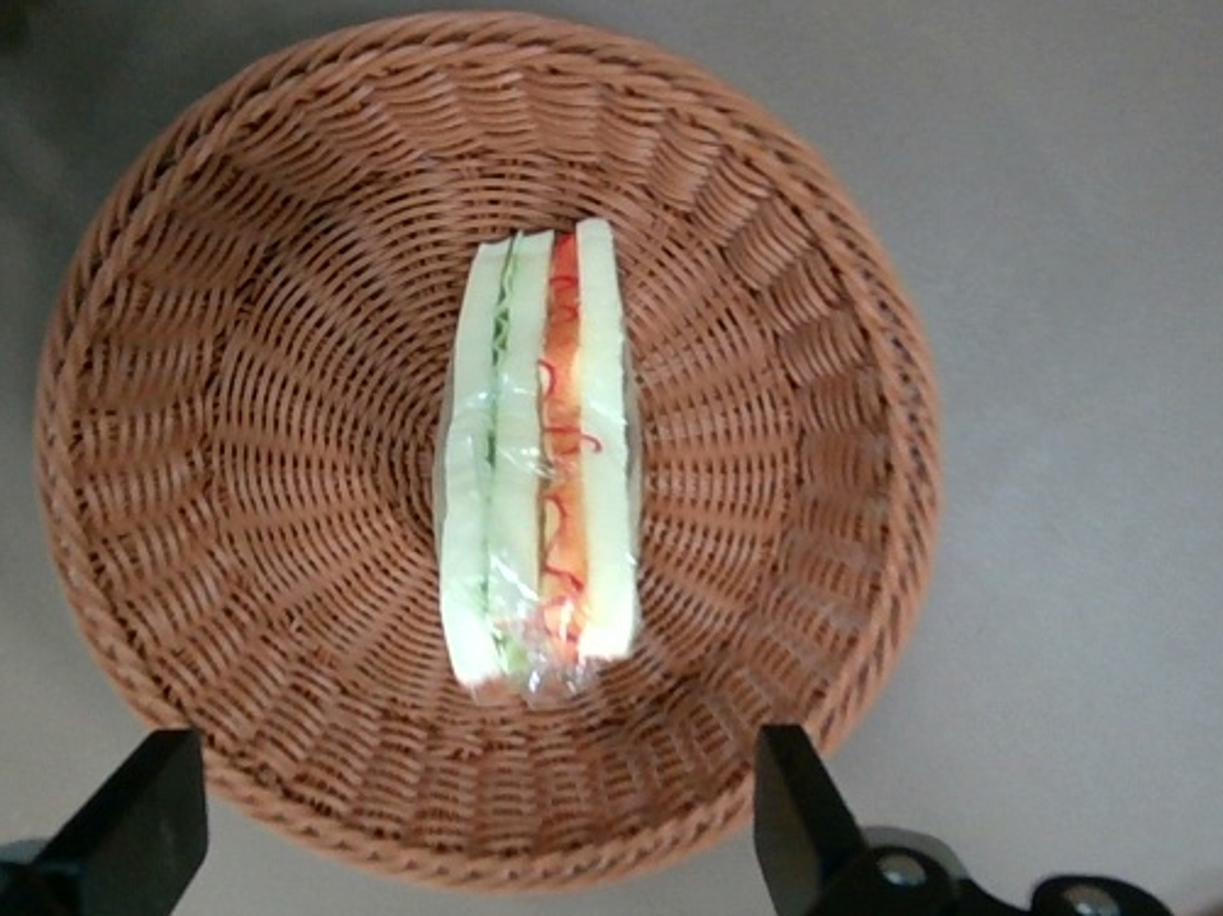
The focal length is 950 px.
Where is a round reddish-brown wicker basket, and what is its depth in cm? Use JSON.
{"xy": [245, 362], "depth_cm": 33.8}
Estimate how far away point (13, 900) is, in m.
0.10
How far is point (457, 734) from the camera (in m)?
0.37
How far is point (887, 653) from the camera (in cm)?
31.0
